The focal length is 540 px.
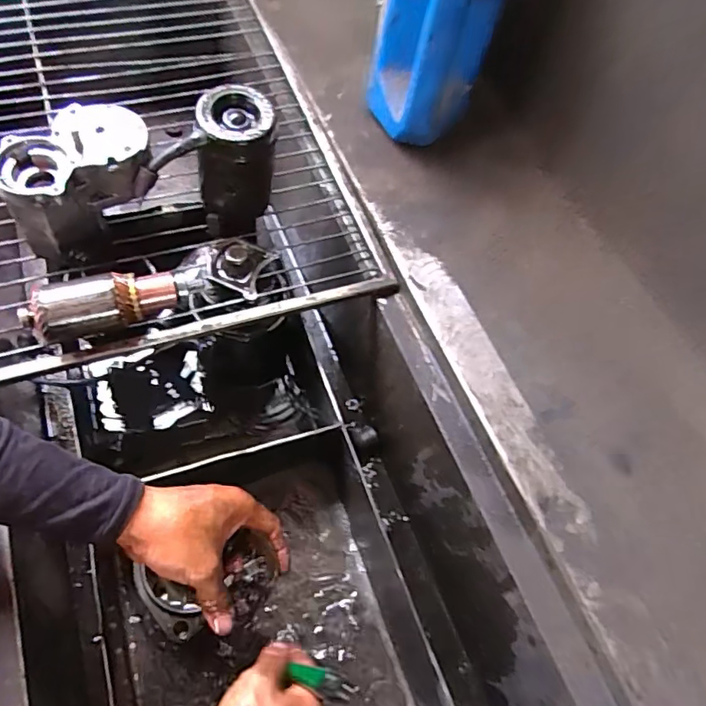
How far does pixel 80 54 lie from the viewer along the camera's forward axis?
0.657 metres

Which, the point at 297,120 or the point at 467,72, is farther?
the point at 297,120

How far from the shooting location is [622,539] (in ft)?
1.561

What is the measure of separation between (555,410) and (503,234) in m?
0.203

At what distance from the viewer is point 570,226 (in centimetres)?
62.2

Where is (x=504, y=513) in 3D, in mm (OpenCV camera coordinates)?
(130, 142, 492)

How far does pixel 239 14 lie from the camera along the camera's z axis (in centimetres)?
74.6

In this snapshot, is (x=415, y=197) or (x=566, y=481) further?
(x=415, y=197)

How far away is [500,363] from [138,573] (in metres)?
0.408

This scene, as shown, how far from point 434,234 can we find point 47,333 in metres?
0.403

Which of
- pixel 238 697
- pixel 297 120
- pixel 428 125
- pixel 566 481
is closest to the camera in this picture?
pixel 238 697

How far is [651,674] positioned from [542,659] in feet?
0.251

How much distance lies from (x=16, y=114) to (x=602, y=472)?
28.68 inches

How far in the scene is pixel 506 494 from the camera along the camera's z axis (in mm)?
500

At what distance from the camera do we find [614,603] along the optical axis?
445 mm

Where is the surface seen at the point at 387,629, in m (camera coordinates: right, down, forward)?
(0.034, 0.295, 0.582)

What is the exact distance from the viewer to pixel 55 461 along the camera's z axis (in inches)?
13.66

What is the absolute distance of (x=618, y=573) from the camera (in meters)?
0.461

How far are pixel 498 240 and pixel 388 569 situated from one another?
1.251ft

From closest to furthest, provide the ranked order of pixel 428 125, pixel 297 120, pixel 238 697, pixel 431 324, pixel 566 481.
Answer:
1. pixel 238 697
2. pixel 566 481
3. pixel 431 324
4. pixel 428 125
5. pixel 297 120

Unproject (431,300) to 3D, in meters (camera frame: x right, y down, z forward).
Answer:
(0.077, -0.054, 0.556)

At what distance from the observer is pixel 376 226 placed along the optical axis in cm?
60.3
